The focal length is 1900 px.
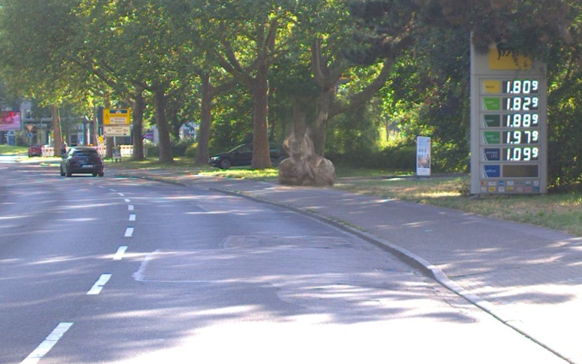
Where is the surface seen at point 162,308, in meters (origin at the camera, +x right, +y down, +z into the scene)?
(-1.15, 1.12, 16.96)

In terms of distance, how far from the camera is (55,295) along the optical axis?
61.6ft

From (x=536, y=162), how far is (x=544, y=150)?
31 cm

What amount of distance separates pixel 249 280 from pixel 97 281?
1666 millimetres

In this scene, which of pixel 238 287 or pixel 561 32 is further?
pixel 561 32

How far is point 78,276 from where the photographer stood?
2149 centimetres

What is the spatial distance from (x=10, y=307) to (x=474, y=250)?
9773mm

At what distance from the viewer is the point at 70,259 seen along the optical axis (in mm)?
24922

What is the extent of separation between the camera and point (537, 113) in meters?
44.1

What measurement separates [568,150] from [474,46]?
12.5 feet

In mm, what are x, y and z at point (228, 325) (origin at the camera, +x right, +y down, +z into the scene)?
(-517, 1176, 15678)

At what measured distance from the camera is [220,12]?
74771 millimetres

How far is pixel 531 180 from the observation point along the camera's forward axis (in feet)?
145

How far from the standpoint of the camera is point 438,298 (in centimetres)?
1897

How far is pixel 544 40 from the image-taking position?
42929 millimetres

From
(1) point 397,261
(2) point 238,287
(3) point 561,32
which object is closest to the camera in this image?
(2) point 238,287

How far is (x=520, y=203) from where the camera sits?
38586mm

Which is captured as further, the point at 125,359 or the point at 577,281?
the point at 577,281

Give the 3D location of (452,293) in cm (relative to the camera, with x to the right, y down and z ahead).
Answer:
(169, 116, 1984)

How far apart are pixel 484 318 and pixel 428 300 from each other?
1.68 m

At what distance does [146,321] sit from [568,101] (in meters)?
30.5

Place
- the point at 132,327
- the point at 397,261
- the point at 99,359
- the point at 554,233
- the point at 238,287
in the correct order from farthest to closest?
the point at 554,233 > the point at 397,261 > the point at 238,287 > the point at 132,327 > the point at 99,359
